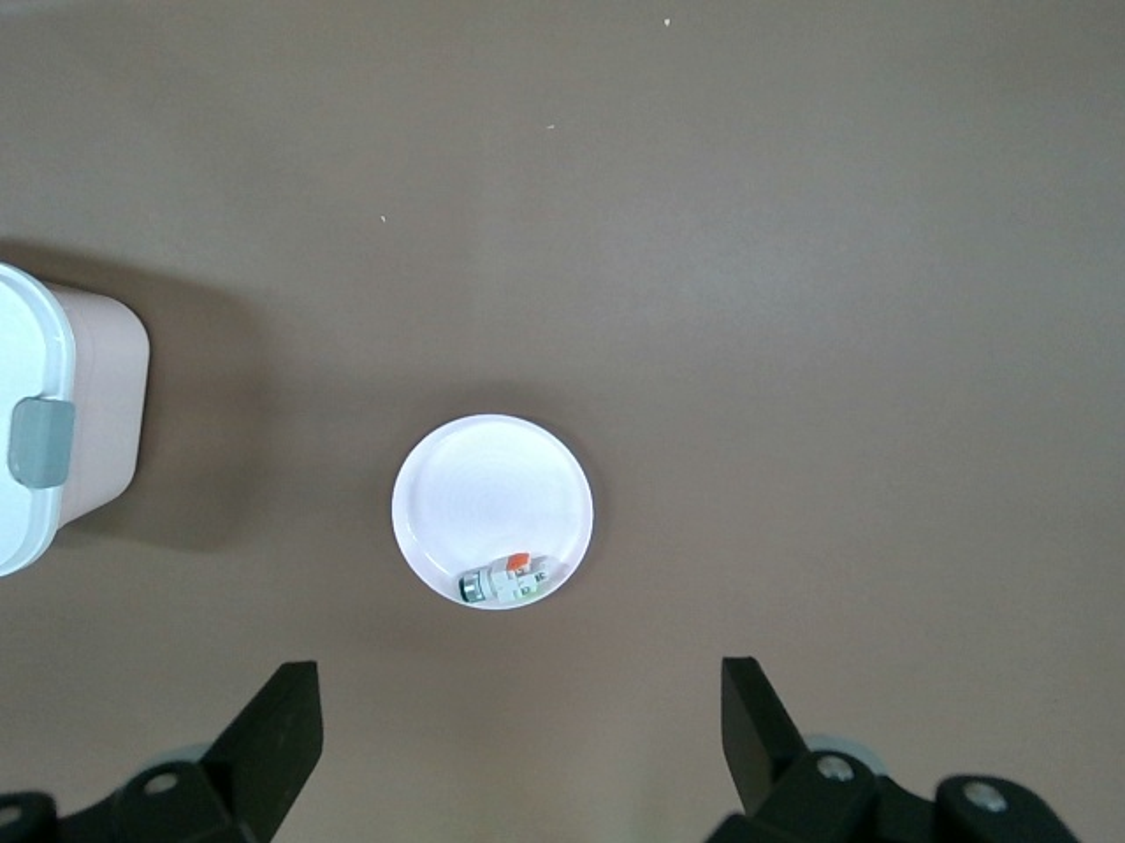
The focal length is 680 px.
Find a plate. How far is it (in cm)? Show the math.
Location: (489, 487)
Endpoints: (392, 511), (593, 511)
Span in the image = 593 - 392 = 201 px
Real span ~ 18.4 cm
Distance from the camera = focal length * real span / span in the image = 680 * 18.4 / 201 = 62.2 cm
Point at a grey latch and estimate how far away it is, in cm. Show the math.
Location: (37, 452)
Endpoints: (37, 488), (44, 398)
Span in the image = sqrt((44 - 37)**2 + (488 - 398)**2) = 90 px
Real span ~ 6.5 cm
Distance from the camera = focal length * real span / span in the image = 680 * 6.5 / 90 = 49.1 cm
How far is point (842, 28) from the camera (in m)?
0.56
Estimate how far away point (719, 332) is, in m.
0.60
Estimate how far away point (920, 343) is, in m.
0.60
